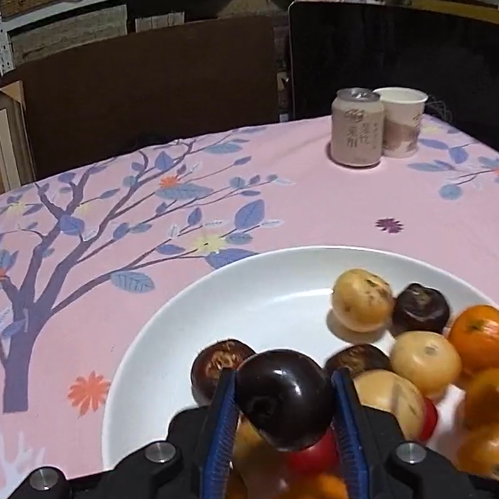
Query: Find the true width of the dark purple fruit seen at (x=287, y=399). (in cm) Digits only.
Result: 3.2
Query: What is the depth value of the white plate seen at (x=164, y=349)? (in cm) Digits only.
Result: 22.7
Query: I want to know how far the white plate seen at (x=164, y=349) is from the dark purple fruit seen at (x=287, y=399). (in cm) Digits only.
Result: 14.3
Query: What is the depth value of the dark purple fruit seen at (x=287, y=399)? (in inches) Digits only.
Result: 4.1
